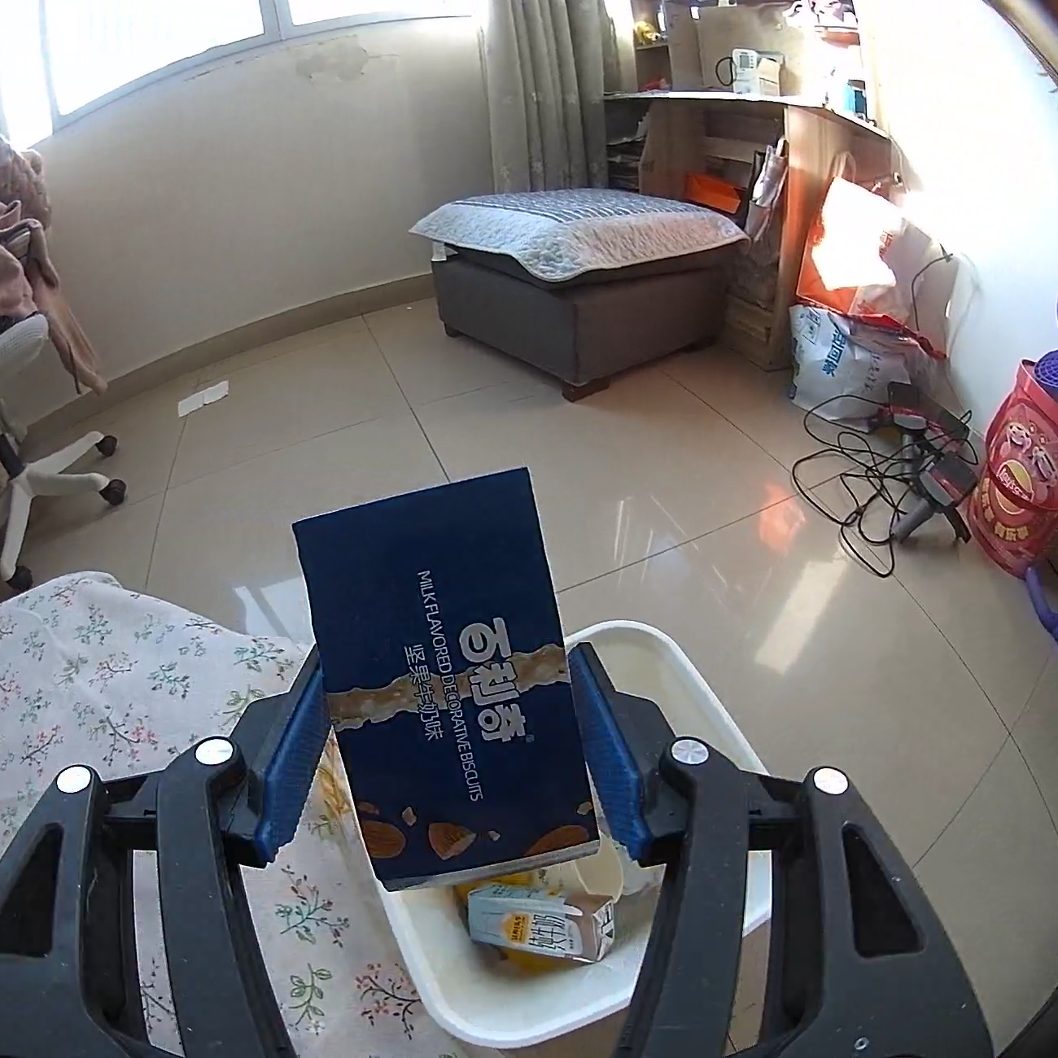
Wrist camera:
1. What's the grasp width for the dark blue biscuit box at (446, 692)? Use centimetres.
I'd estimate 5.1 centimetres.
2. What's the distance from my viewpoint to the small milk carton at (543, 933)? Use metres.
I'd say 0.291 metres.
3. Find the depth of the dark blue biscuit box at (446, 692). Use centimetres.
The dark blue biscuit box at (446, 692) sits about 10.0 centimetres away.
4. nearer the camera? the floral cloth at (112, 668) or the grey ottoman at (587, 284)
I'd say the floral cloth.
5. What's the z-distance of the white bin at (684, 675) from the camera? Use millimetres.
Depth: 283 millimetres.
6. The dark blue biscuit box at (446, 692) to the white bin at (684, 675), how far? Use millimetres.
I'd say 240 millimetres.
